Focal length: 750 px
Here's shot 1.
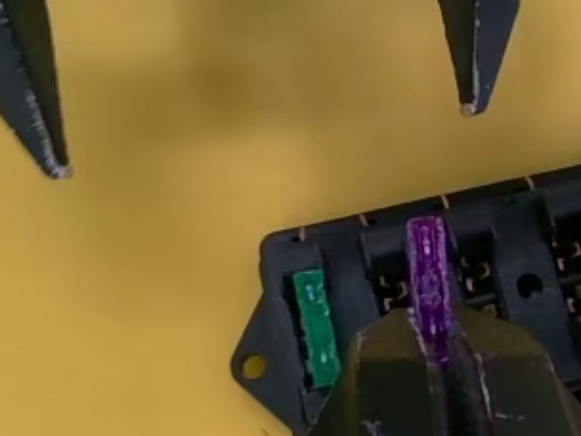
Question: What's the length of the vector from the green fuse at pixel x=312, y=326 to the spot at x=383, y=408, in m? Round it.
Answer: around 0.06 m

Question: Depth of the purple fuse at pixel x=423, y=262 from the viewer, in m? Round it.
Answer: around 0.09 m

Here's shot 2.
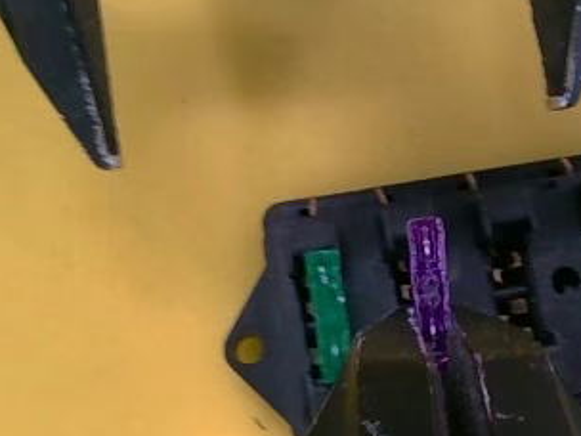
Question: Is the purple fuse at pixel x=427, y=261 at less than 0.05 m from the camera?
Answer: no

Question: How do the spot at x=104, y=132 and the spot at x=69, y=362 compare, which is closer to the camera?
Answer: the spot at x=104, y=132

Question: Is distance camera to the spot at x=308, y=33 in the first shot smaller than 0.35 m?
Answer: yes

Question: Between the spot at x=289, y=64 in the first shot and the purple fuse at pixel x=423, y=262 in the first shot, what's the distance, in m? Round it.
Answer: around 0.09 m

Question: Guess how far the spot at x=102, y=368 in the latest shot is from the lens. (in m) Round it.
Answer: around 0.14 m

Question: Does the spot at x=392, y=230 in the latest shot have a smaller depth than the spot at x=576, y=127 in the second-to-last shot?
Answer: yes

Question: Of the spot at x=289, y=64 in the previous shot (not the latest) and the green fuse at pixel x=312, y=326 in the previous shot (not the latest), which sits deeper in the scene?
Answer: the spot at x=289, y=64 in the previous shot (not the latest)

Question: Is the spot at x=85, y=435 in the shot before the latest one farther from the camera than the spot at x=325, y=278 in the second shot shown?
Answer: yes

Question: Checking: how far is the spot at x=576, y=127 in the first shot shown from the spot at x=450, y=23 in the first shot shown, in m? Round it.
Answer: around 0.05 m

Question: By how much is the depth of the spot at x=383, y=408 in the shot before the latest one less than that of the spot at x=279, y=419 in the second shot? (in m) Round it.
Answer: 0.06 m

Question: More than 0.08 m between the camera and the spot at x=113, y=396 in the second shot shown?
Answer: yes

